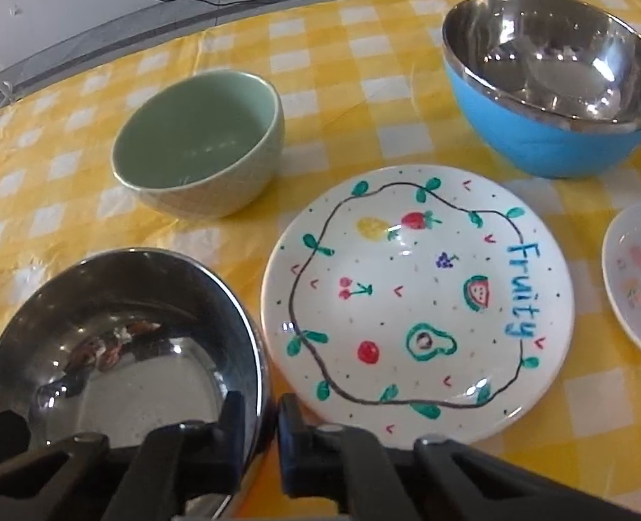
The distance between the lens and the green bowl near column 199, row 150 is 28.5 cm.
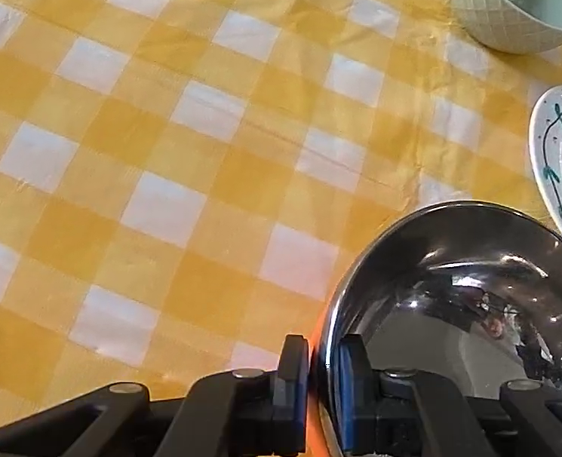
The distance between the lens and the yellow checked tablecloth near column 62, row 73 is 25.6 cm.
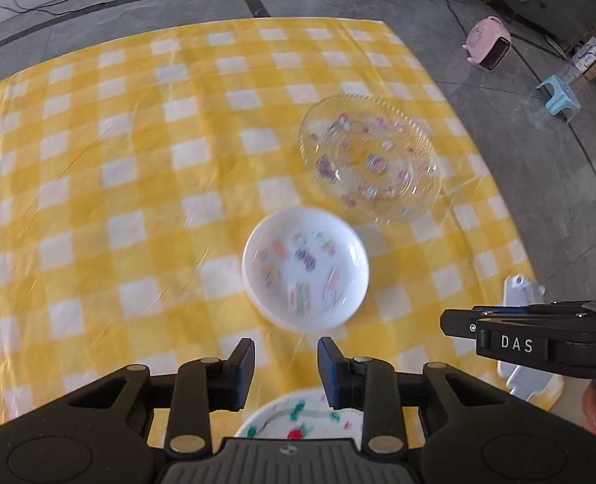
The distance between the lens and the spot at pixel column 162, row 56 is 32.0 cm.
